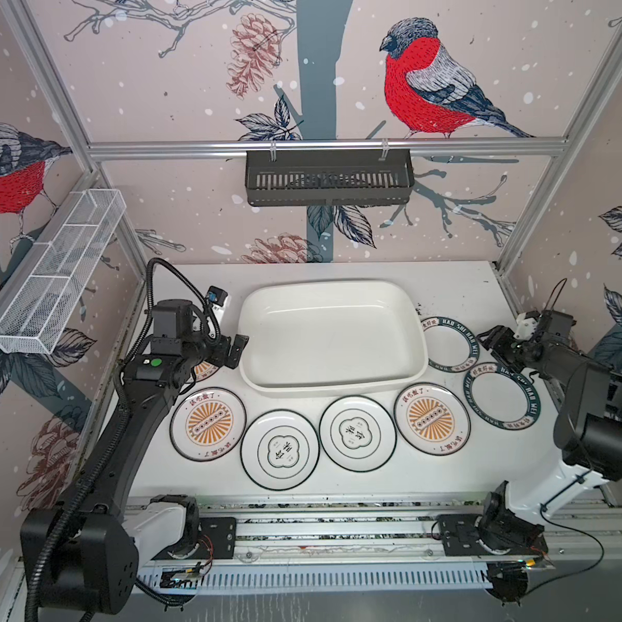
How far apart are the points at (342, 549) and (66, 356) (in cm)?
75.0
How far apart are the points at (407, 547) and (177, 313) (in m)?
0.63
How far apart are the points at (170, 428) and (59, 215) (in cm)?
54.8
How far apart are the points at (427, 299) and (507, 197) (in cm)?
36.4
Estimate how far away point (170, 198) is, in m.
1.08
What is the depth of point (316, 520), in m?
0.78
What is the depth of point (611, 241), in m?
0.81
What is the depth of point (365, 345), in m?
1.03
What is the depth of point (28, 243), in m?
0.78
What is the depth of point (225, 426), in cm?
89.6
